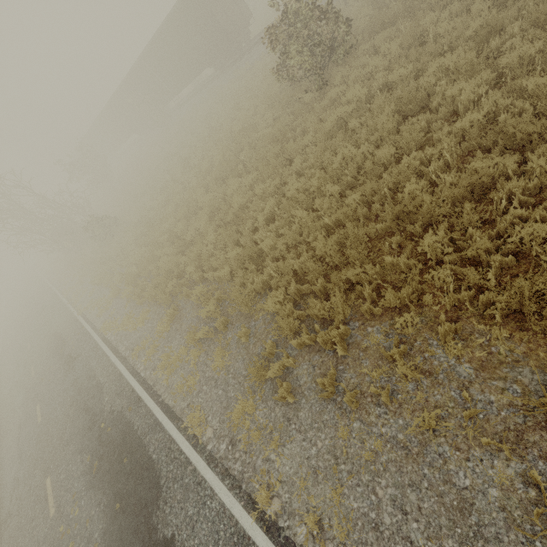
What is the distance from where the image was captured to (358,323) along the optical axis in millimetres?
4914

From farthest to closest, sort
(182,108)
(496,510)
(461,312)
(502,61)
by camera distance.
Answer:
(182,108)
(502,61)
(461,312)
(496,510)

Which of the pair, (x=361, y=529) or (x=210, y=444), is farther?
(x=210, y=444)

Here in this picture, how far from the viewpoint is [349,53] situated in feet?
34.2

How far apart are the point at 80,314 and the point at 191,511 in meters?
14.2

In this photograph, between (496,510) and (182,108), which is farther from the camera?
(182,108)

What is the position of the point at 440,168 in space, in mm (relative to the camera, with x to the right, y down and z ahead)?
(3351, -2099, 5484)

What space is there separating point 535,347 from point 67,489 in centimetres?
1086

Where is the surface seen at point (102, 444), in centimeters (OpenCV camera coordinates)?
(-470, 470, 750)

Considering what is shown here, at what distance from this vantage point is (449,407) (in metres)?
3.51

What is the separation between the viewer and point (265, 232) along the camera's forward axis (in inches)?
311

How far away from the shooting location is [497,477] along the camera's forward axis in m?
2.97

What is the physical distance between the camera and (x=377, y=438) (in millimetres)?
3834

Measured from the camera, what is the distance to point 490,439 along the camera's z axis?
301cm

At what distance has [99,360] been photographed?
10.5m

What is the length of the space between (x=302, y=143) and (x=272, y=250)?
14.1 ft

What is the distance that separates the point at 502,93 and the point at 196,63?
23.8 m

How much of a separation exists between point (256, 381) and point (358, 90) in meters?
9.01

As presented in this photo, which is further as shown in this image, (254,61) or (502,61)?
(254,61)

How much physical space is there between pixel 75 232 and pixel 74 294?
780cm

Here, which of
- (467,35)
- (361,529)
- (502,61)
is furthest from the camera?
(467,35)

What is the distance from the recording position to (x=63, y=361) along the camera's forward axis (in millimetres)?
12859
